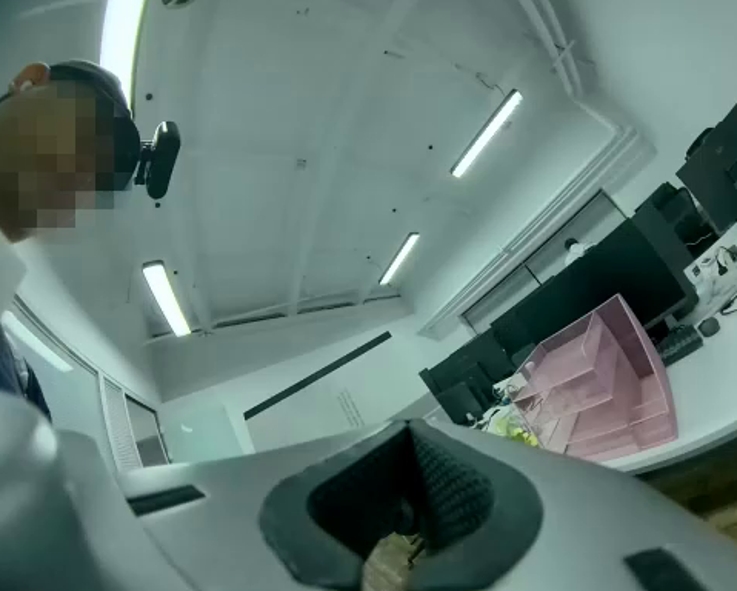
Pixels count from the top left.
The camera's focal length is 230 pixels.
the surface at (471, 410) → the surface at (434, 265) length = 11 ft.
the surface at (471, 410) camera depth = 4 ft.
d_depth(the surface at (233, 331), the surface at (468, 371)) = 7 ft.
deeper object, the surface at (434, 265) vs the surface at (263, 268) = The surface at (434, 265).
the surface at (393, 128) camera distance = 7 ft.
